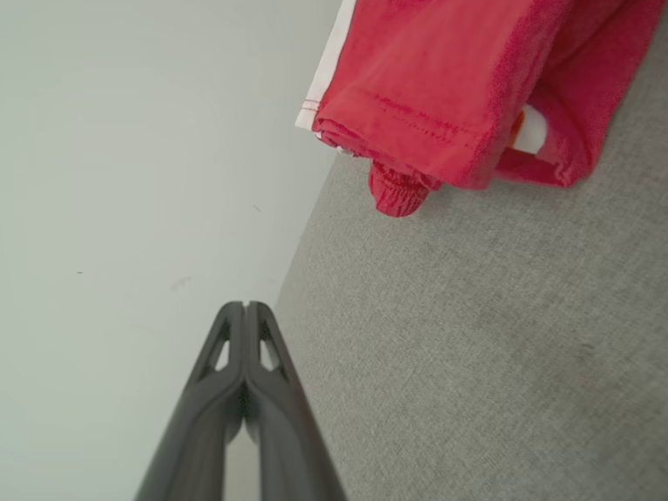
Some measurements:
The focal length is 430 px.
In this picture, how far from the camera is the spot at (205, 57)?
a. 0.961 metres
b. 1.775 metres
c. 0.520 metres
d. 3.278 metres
c
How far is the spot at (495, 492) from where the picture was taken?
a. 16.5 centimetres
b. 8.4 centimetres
a
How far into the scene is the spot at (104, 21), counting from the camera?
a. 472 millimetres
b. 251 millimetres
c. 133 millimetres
a
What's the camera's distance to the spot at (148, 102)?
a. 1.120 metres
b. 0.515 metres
b
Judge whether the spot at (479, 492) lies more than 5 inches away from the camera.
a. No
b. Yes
b
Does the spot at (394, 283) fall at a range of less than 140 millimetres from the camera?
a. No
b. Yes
a
